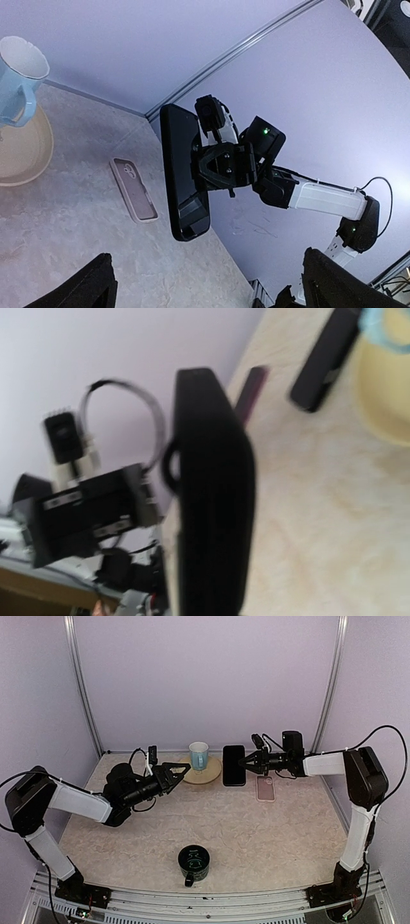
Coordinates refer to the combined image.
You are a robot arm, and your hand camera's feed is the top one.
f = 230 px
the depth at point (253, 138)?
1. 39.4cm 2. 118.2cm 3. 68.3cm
1.
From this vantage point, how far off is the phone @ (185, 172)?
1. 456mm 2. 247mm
2.
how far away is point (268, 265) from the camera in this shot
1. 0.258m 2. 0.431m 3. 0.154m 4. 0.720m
4.
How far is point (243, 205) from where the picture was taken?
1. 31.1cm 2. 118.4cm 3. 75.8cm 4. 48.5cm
3.
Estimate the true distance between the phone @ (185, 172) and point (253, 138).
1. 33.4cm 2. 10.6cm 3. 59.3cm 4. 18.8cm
4.
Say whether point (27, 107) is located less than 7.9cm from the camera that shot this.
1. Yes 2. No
2.
